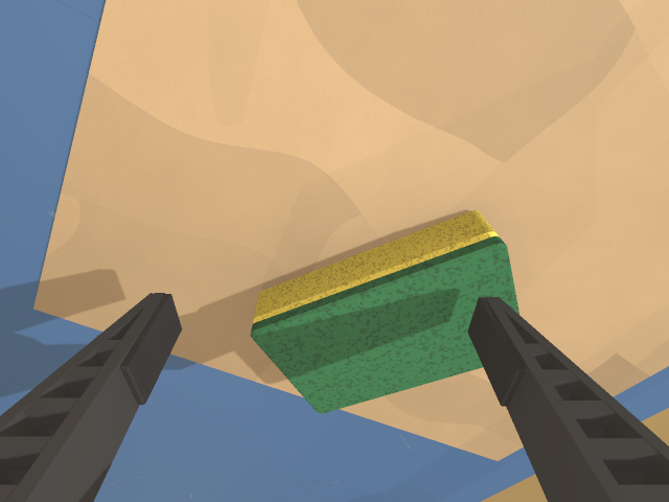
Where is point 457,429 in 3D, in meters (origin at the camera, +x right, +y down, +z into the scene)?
(0.080, 0.116, 0.225)

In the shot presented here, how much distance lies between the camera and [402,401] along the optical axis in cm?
20.4

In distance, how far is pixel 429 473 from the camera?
263 mm

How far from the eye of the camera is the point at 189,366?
18.0 cm

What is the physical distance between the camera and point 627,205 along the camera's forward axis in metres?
0.134

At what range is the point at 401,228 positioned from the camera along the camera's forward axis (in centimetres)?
13.6

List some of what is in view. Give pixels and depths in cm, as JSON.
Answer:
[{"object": "sponge", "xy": [385, 314], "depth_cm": 12.7}]

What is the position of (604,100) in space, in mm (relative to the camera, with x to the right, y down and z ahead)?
(87, -49, 112)

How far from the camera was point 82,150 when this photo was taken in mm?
113

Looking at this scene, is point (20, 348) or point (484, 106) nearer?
point (484, 106)

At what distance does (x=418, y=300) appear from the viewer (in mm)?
124

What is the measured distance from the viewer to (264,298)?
0.143 meters

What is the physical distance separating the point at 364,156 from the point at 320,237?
0.036 m

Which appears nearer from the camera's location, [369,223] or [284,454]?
[369,223]

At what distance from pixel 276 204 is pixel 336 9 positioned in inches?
2.48

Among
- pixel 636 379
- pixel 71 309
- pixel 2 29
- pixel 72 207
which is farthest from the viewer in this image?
pixel 636 379

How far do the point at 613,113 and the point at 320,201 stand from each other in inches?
4.01

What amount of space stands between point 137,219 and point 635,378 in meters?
0.272
